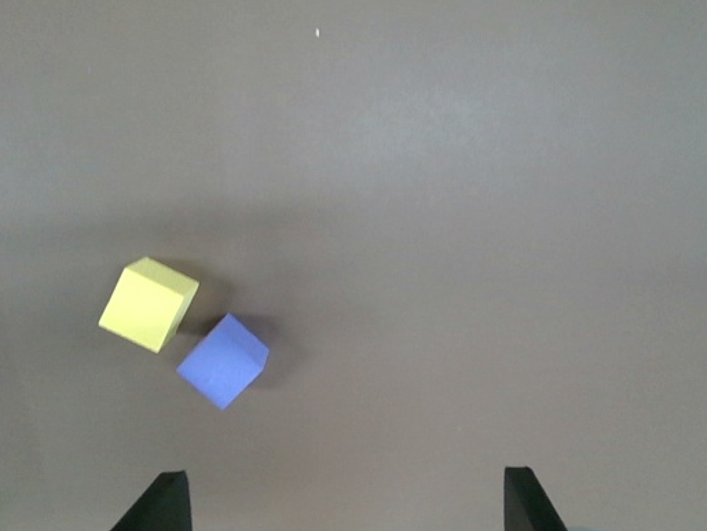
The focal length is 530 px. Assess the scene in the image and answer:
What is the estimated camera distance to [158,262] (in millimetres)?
561

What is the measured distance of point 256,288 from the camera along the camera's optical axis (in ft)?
1.87

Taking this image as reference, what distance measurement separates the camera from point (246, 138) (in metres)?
0.54

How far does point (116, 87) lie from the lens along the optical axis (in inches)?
20.82

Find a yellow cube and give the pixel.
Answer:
[147, 304]

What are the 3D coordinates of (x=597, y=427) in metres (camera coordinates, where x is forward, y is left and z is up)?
(0.613, -0.292, -0.194)

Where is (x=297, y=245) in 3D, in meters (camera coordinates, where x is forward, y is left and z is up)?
(0.562, 0.058, 0.020)

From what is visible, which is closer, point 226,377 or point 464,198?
point 226,377

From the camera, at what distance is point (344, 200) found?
0.56 m

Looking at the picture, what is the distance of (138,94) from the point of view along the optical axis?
0.53 metres

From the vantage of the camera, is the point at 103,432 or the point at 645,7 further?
the point at 103,432

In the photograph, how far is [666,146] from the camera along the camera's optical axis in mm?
557

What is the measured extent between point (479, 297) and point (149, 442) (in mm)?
400

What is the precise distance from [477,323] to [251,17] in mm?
389

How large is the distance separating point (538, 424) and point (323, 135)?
16.10 inches

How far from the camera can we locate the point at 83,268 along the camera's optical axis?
22.00 inches

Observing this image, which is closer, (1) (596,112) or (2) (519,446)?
(1) (596,112)

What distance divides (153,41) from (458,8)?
297 millimetres
